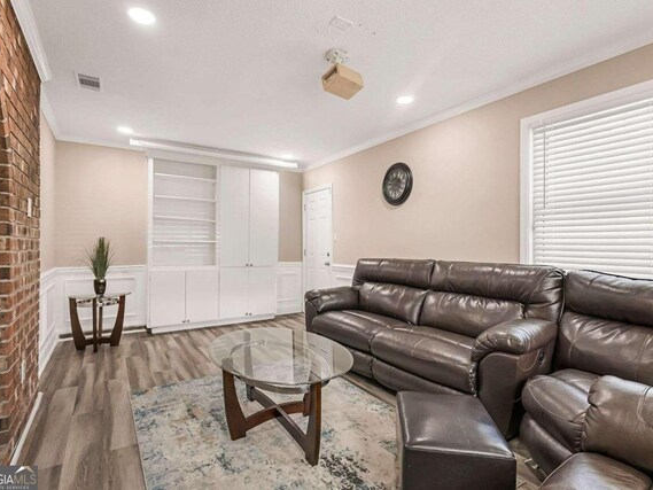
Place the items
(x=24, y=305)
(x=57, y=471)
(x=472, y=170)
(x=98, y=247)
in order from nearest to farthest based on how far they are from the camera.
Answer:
(x=57, y=471) → (x=24, y=305) → (x=472, y=170) → (x=98, y=247)

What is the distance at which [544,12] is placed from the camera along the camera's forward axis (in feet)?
6.58

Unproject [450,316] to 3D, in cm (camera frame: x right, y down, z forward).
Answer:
(108, 62, 291)

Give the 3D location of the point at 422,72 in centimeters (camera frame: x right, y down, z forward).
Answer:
(79, -140, 273)

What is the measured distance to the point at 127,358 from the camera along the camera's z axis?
3.55m

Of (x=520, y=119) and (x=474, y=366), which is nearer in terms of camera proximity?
(x=474, y=366)

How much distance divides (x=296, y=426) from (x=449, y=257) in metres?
2.29

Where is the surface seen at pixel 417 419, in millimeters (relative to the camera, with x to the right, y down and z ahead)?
(415, 797, 1527)

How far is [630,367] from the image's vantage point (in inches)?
72.1

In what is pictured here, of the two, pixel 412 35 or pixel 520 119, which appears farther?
pixel 520 119

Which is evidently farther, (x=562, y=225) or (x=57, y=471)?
(x=562, y=225)

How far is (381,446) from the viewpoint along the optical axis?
6.59 ft

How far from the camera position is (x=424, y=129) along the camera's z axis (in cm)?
375

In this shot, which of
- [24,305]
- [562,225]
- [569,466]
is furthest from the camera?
[562,225]

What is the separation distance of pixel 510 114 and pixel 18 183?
3.68 metres

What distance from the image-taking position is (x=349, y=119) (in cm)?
379

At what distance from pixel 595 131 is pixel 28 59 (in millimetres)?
4080

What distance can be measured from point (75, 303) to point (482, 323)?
4.17m

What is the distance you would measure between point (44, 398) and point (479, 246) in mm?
3855

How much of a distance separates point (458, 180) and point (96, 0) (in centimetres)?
312

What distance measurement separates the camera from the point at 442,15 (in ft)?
6.72

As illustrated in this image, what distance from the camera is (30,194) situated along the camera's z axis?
7.83 ft

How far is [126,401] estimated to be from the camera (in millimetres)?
2593
